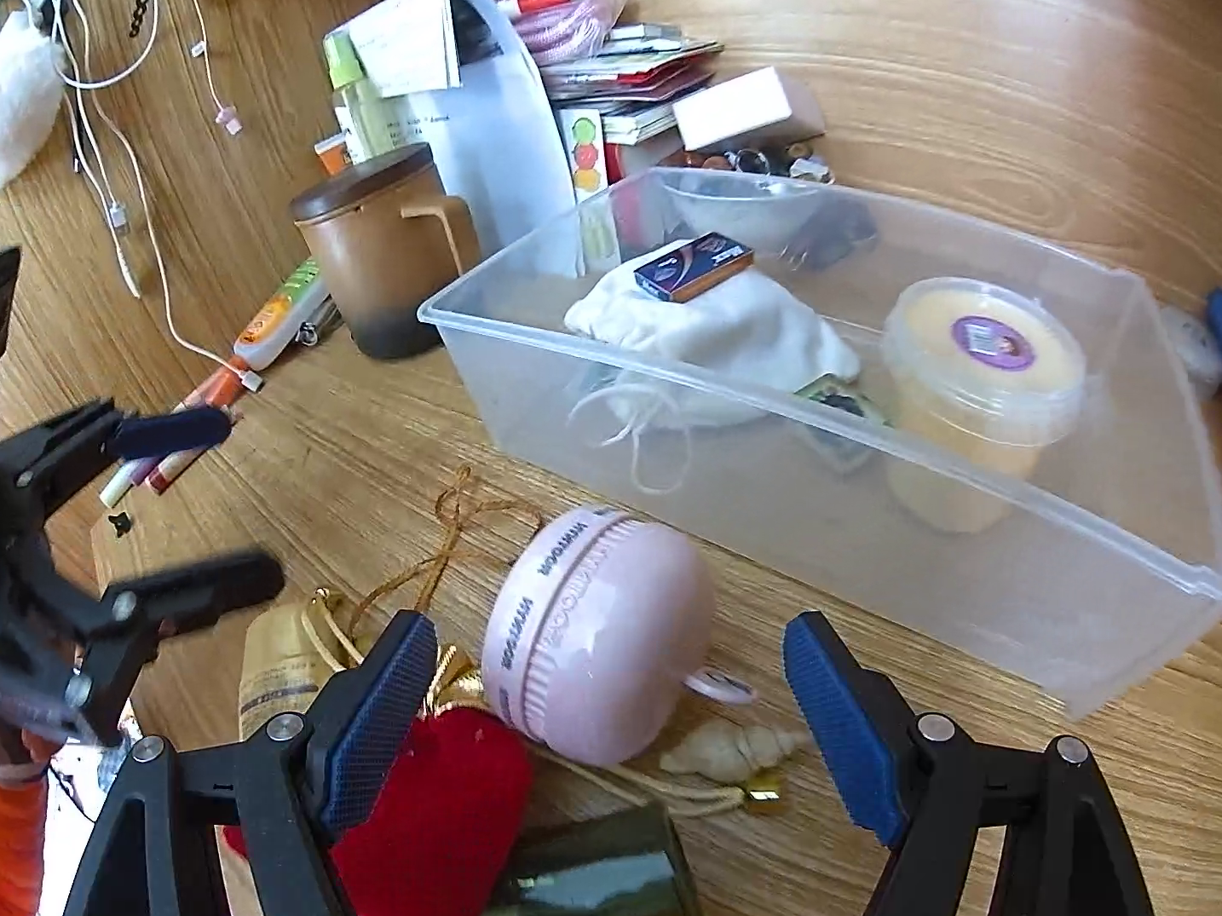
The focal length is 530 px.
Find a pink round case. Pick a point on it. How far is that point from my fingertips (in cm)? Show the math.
Where the fingertips would meet: at (611, 631), depth: about 12.9 cm
Pink round case: at (608, 643), depth: about 10.0 cm
Ahead = object depth - fingertip depth = 10.0 - 12.9 = -2.9 cm
Right of the fingertips: about -0.1 cm
Down from the fingertips: about -0.6 cm
Total distance = sqrt(ahead^2 + right^2 + down^2) = sqrt((-2.9)^2 + (-0.1)^2 + (-0.6)^2) = 3.0 cm
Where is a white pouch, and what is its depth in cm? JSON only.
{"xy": [718, 337], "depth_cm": 19.1}
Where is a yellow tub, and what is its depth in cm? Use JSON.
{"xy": [982, 379], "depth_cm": 11.4}
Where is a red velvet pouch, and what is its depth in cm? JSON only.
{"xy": [437, 839], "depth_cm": 8.7}
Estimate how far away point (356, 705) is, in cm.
7.5
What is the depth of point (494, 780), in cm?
10.6
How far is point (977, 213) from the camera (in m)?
0.24
